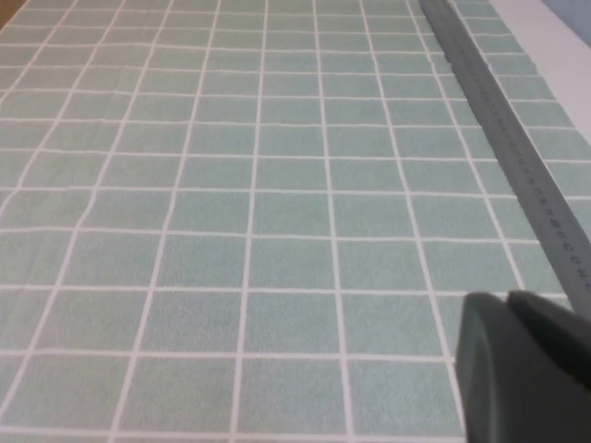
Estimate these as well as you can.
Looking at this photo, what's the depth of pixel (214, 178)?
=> Looks like 355 millimetres.
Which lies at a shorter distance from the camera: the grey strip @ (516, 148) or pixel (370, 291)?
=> The nearer one is pixel (370, 291).
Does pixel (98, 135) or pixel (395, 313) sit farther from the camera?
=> It would be pixel (98, 135).
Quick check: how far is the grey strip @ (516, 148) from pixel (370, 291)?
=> About 176 millimetres apart.
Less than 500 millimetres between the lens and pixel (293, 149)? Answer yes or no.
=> Yes.
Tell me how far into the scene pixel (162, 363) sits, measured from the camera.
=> Approximately 254 millimetres.
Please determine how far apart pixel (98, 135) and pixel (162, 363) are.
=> Close to 200 millimetres.
